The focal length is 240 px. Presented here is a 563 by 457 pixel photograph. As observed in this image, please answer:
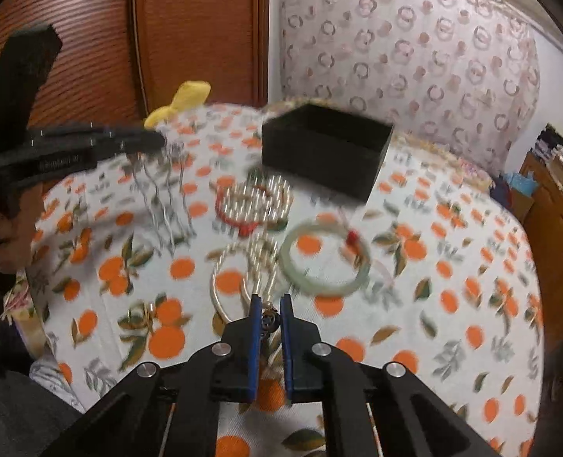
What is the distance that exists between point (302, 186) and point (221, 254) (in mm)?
120

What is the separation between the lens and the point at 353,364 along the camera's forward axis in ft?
0.23

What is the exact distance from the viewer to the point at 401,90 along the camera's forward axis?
5.195 feet

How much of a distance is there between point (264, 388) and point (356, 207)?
0.19m

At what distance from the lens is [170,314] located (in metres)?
0.15

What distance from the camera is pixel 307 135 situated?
0.23 m

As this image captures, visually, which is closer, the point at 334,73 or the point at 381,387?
the point at 381,387

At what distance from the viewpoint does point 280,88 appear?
2.16 m

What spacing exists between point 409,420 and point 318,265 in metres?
0.14

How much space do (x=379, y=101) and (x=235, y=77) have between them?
131.2 centimetres

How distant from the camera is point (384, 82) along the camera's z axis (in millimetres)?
1618

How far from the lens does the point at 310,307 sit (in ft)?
0.52

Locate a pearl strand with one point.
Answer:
(251,260)

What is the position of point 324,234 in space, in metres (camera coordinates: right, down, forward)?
(0.038, 0.005, 0.209)

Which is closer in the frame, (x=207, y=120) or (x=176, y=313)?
(x=176, y=313)

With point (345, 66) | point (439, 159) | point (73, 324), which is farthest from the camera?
point (345, 66)

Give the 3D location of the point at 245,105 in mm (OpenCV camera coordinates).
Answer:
(-201, -723, 1263)

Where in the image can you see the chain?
(163, 199)

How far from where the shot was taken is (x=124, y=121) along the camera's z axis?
712mm
